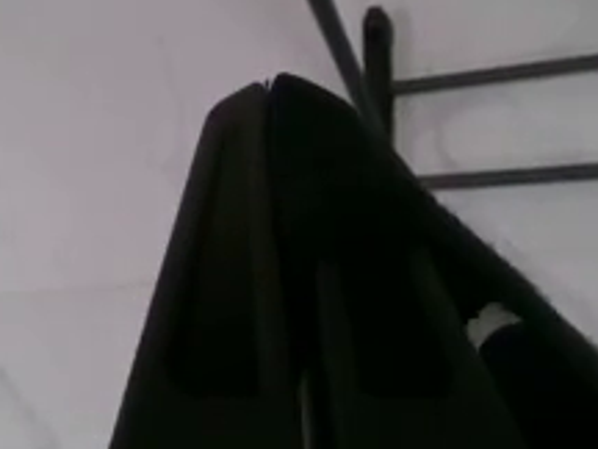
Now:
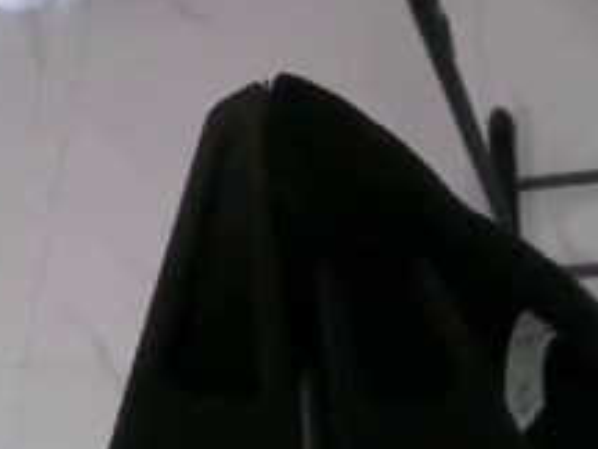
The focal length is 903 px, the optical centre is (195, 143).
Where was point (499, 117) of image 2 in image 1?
[375, 17]
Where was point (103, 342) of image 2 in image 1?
out of view
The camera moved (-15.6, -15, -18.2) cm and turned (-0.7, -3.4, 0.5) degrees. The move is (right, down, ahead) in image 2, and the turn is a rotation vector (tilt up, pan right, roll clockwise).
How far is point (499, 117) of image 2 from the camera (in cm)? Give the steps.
Same point in image 1: (375, 17)
Lens distortion: small
With the camera's turn undone = (375, 17) rotated by (0.7, 3.4, -0.5) degrees = (431, 2)
Parallax in y = 2 - 117 = -115 px
Pixels from centre = 2 - 143 = -141 px
Depth = (focal length * move down - pixels from centre * move ahead) / parallax = (903 * (-15) - (-141) * (-18.2)) / (-115) = (-13545 - 2566.2) / (-115) = -16111.2 / (-115) = 140.1 cm
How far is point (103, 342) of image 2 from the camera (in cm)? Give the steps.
Same point in image 1: out of view, so can't triangulate
Estimated depth ≈ 151.3 cm
